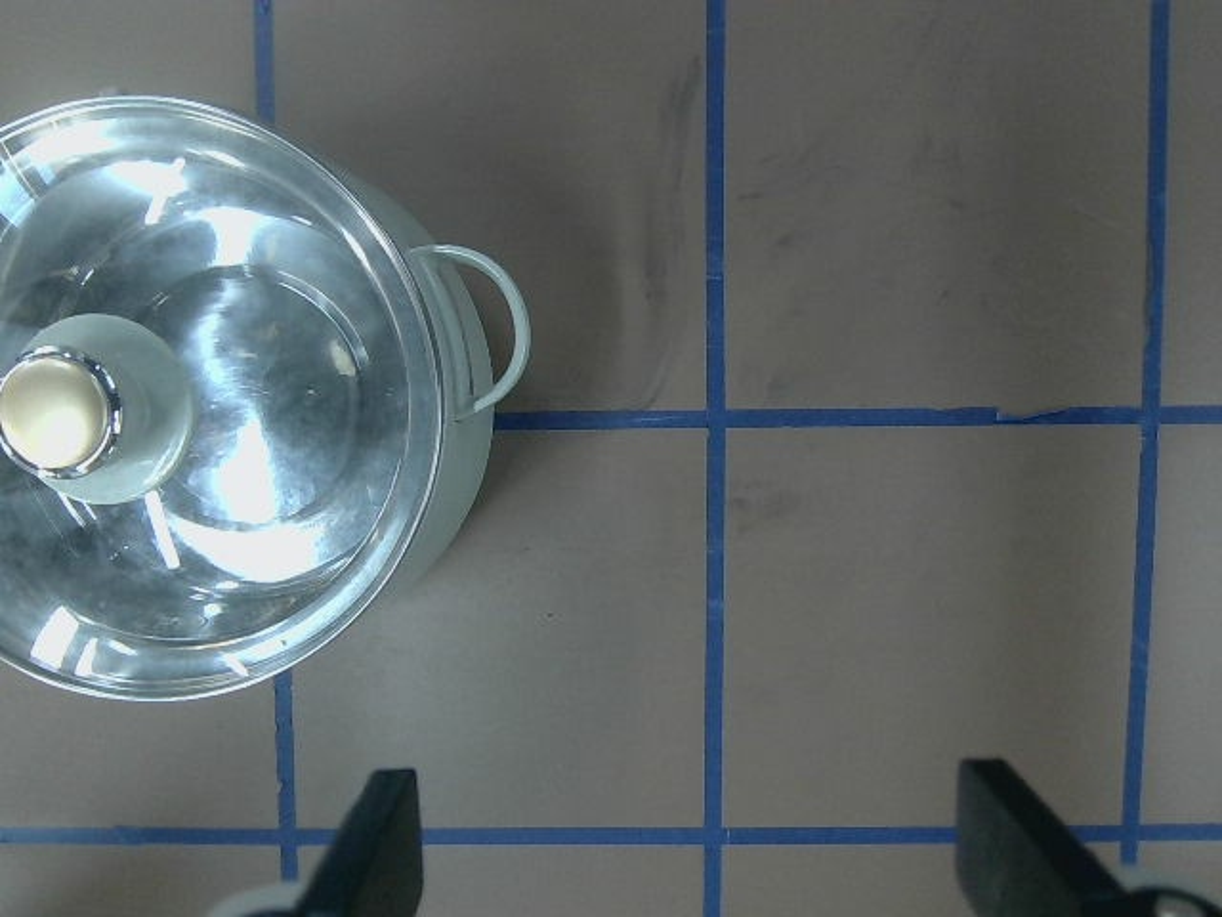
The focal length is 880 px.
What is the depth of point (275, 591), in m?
0.416
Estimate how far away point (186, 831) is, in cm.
50.6
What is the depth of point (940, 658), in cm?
49.3
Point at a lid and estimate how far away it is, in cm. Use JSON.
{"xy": [167, 214], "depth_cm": 40.7}
